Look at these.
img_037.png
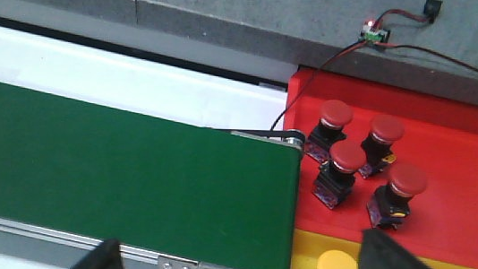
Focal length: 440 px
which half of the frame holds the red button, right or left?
Right
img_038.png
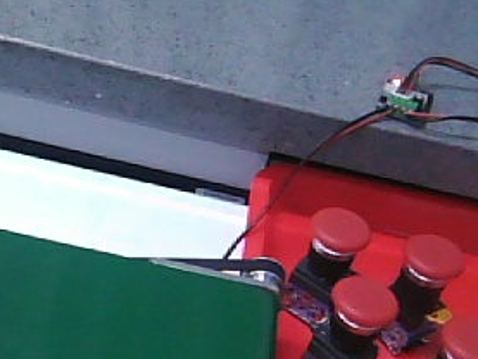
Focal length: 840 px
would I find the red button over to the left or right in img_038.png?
Right
